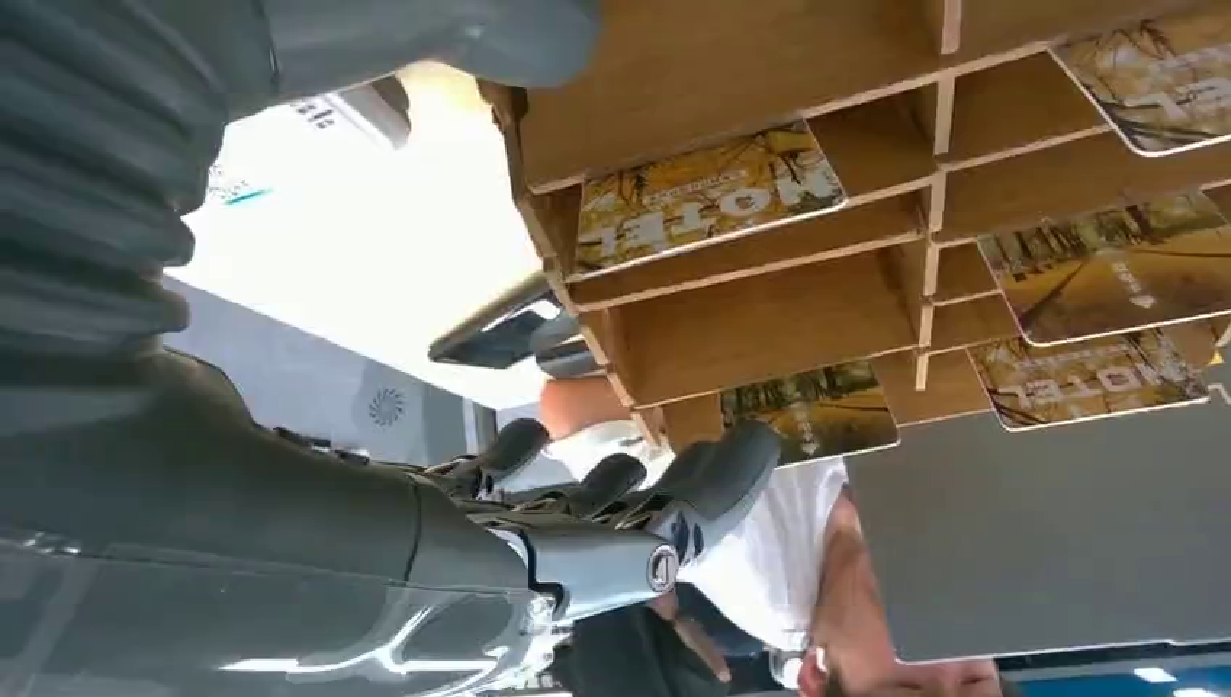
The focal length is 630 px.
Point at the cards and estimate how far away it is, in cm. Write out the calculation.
Pixel: (709, 193)
Edges: (579, 227), (827, 162)
Apparent size = sqrt((827 - 579)^2 + (227 - 162)^2) = 256 px
True size: about 5.5 cm
Distance from the camera = focal length * true size / apparent size = 630 * 5.5 / 256 = 13.5 cm
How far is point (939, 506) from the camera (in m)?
0.368
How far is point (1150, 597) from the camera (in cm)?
32.0
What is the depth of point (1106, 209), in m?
0.167
